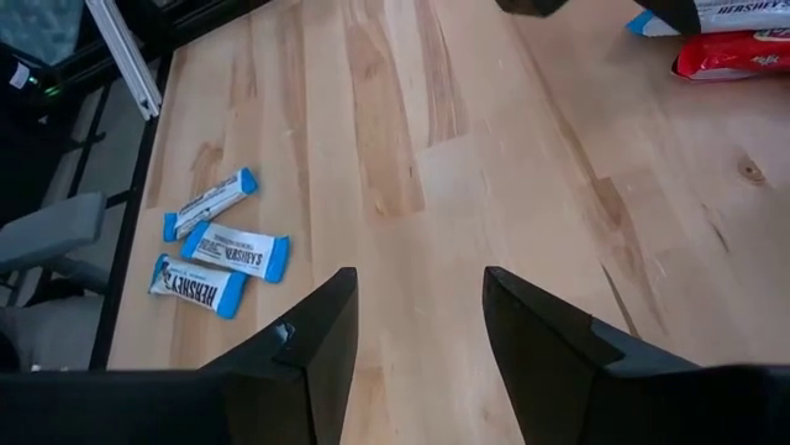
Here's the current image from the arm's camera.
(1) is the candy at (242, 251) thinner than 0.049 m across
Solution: yep
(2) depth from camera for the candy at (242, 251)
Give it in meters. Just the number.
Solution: 0.293
